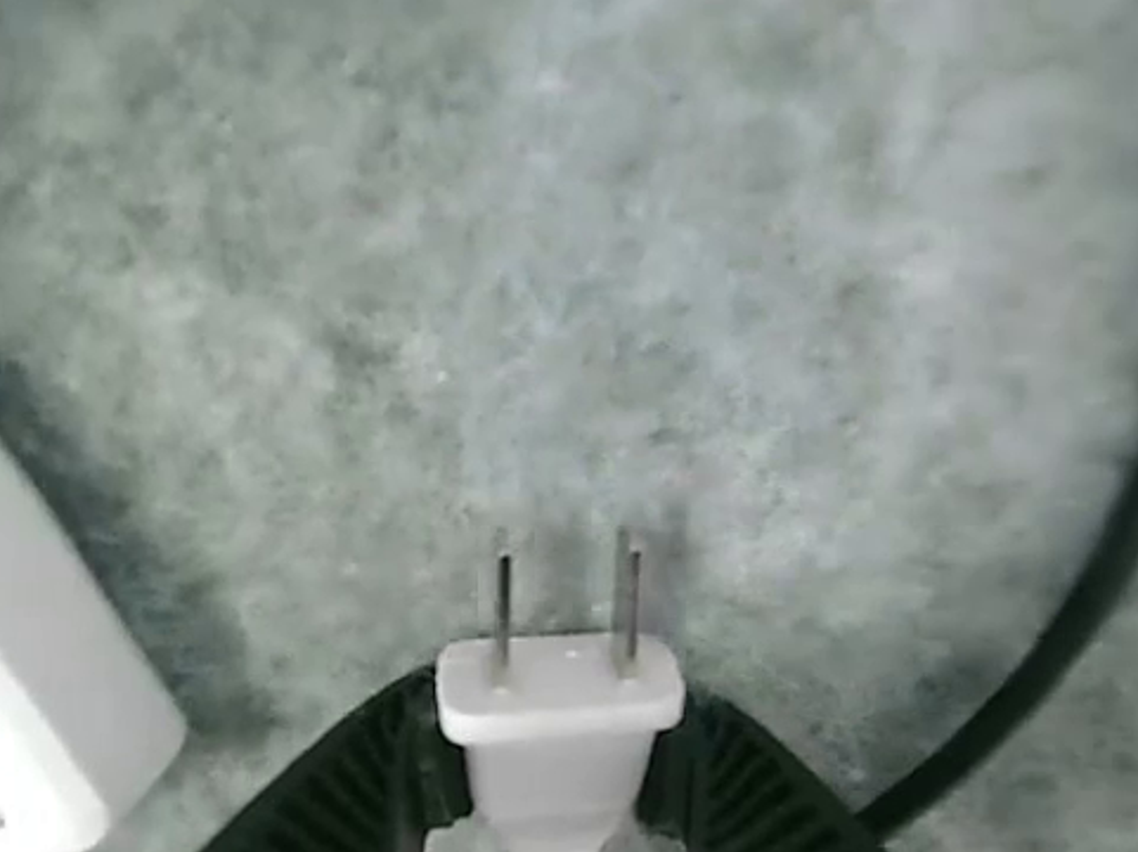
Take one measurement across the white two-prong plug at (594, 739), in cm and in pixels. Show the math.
Physical size: about 2.2 cm
Opposite edges: (468, 778), (679, 714)
Apparent size = sqrt((679 - 468)^2 + (778 - 714)^2) = 220 px
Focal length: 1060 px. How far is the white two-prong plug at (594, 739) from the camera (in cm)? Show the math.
Distance = focal length * physical size / apparent size = 1060 * 2.2 / 220 = 10.6 cm
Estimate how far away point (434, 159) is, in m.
0.095
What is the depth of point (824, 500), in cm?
10.8
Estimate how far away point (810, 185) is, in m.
0.095
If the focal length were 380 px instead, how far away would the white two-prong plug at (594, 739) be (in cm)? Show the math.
Distance = focal length * physical size / apparent size = 380 * 2.2 / 220 = 3.8 cm
